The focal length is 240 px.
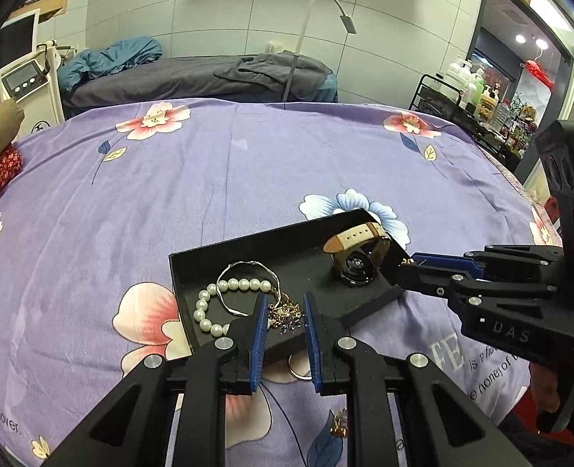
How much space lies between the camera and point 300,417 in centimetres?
13.6

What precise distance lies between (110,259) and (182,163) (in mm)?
185

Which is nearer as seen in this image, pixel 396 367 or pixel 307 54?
pixel 396 367

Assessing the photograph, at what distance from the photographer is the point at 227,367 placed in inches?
2.64

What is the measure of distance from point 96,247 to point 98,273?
1.48 inches

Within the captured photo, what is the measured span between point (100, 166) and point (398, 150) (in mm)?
558

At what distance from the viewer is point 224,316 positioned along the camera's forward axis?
18.2 cm

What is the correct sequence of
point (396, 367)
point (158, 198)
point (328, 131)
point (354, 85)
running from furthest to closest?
point (354, 85) → point (328, 131) → point (158, 198) → point (396, 367)

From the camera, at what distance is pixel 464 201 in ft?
1.12

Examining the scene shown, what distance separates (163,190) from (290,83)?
64.3 centimetres

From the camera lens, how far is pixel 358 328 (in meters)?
0.19

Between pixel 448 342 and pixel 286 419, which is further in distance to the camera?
pixel 448 342

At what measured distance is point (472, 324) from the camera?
0.258ft

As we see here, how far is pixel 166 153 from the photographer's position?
0.33 m

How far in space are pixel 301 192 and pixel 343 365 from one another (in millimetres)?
267

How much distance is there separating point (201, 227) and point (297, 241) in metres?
0.11

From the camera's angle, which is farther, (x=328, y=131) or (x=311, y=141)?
(x=328, y=131)

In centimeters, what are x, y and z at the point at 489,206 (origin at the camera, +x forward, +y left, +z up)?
(32.1, -37.9, 5.4)

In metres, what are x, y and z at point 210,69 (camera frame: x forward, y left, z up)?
(0.714, 0.294, 0.630)

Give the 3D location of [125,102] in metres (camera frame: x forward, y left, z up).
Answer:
(0.760, 0.728, 0.594)

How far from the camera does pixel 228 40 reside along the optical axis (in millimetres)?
1105

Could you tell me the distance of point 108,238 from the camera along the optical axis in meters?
0.21

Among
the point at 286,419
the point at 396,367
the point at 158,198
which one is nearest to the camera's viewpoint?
the point at 396,367
